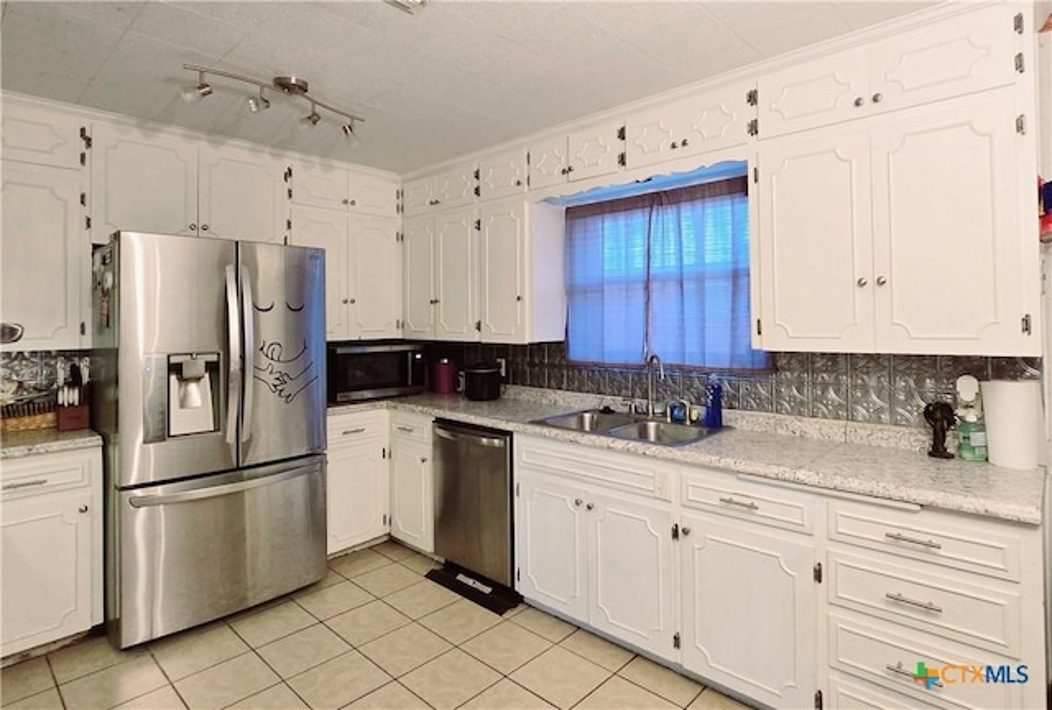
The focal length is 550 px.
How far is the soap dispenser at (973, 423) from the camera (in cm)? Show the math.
Endpoints: (970, 375), (973, 461)
Actual size ≈ 30.3 cm
Size in the image = √((973 − 970)² + (461 − 375)²) = 86 px
Depth = focal length × actual size ÷ size in the image = 550 × 30.3 ÷ 86 = 193.8 cm
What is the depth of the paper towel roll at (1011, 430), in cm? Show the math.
Endpoints: (1012, 380), (1012, 469)
Actual size ≈ 29.0 cm
Size in the image = 469 − 380 = 89 px
Depth = focal length × actual size ÷ size in the image = 550 × 29.0 ÷ 89 = 179.2 cm
